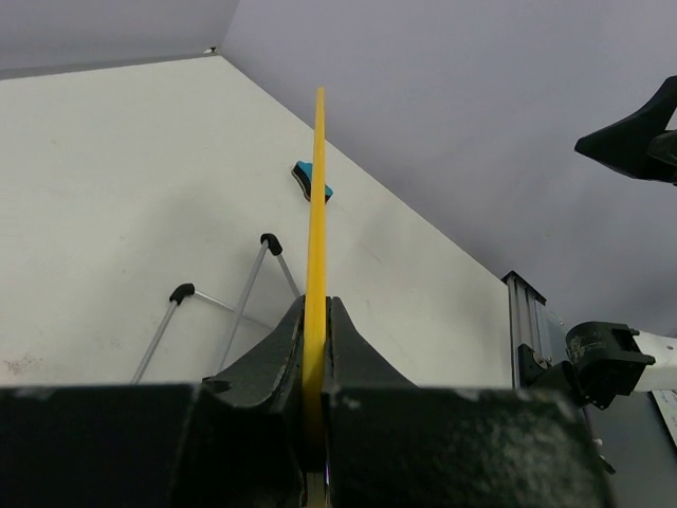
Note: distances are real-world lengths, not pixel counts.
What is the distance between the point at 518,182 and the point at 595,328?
32.5 cm

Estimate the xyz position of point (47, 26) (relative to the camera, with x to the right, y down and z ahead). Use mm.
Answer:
(-347, -278, 494)

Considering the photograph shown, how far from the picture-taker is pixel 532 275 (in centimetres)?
82.8

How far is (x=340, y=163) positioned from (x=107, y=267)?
1.570 feet

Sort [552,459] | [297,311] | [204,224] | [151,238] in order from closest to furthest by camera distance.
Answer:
1. [552,459]
2. [297,311]
3. [151,238]
4. [204,224]

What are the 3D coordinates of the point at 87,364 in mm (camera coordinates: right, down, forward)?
(-178, 76, 294)

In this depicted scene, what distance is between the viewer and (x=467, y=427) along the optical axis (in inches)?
1.27

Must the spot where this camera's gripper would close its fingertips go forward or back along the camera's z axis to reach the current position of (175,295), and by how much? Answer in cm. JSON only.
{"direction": "forward", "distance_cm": 21.7}

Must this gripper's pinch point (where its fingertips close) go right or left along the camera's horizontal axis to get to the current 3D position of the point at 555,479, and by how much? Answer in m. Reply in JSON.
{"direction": "right", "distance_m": 0.021}

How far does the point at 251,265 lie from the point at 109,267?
5.57 inches

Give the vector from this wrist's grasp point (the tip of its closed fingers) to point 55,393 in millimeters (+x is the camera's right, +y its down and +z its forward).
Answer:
(-19, -6, -114)

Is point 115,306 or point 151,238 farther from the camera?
point 151,238

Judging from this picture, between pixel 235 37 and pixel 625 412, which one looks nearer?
pixel 625 412

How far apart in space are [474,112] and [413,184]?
172mm

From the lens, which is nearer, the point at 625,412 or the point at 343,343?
the point at 343,343

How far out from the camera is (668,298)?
2.497ft

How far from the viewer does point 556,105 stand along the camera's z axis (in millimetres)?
681

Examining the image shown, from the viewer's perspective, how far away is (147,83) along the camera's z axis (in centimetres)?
57.8

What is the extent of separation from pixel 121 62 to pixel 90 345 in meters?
0.491

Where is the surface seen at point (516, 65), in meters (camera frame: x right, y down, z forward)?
(0.295, -0.317, 0.674)

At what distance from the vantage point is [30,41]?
1.601 feet

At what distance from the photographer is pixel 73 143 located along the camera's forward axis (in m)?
0.426

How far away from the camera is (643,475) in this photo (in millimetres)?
611

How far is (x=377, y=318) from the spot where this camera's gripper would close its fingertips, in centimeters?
37.2

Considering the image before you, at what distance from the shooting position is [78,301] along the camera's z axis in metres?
0.321

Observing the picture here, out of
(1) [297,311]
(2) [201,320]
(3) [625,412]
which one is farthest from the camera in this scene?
(3) [625,412]

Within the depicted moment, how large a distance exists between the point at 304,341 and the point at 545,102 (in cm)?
73.8
